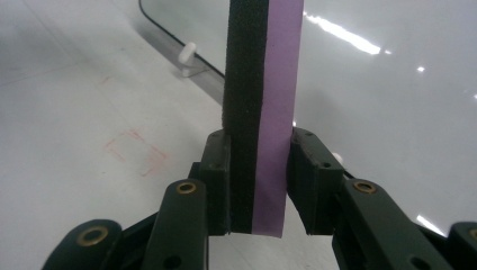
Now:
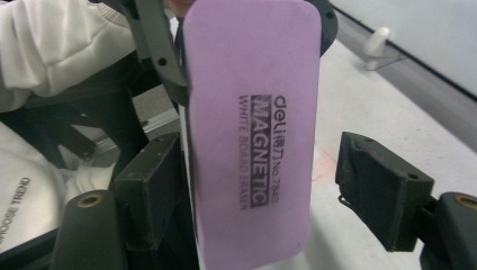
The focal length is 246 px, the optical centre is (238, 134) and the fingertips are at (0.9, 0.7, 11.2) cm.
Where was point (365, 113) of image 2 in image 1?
[184, 112]
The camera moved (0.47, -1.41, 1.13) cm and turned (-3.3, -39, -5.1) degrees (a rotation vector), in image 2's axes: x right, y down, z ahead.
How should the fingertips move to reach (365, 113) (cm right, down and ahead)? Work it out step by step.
Same point in image 1: (184, 112)
Lens distortion: small
Corrected for the turn = (184, 112) rotated by (3.3, 39, 5.1) degrees = (365, 97)
Parallax in y = 97 - 113 = -16 px
Pixels from centre = 97 - 134 = -37 px
Depth = (focal length × move down - pixels from centre × move ahead) / parallax = (246 × (-1.41) - (-37) × 1.13) / (-16) = (-346.86 - (-41.81)) / (-16) = -305.05 / (-16) = 19.1 cm
Right of the camera ≈ 10.0 cm
Down from the camera ≈ -1.7 cm
From the fingertips = (right, down, depth) - fingertips = (10.0, -1.7, 19.1) - (0.9, 0.7, 11.2) = (9.1, -2.4, 7.9) cm
Between the fingers? no
